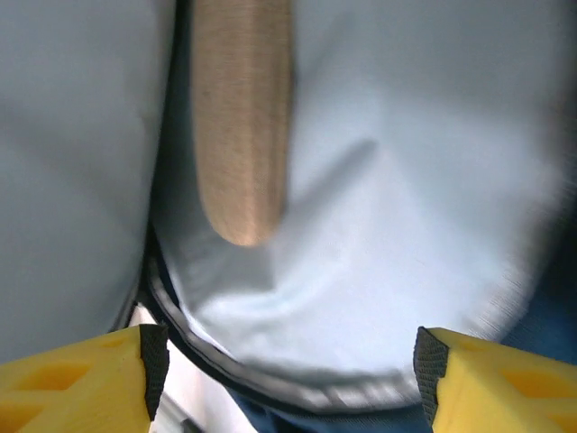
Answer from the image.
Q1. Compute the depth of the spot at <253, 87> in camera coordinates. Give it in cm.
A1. around 18 cm

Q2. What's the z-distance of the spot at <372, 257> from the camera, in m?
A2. around 0.17 m

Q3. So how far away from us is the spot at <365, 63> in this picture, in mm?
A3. around 154 mm

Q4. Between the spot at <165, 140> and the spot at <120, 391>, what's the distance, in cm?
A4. around 23 cm

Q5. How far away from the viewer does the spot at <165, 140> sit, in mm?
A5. around 270 mm

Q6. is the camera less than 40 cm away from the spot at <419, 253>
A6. yes

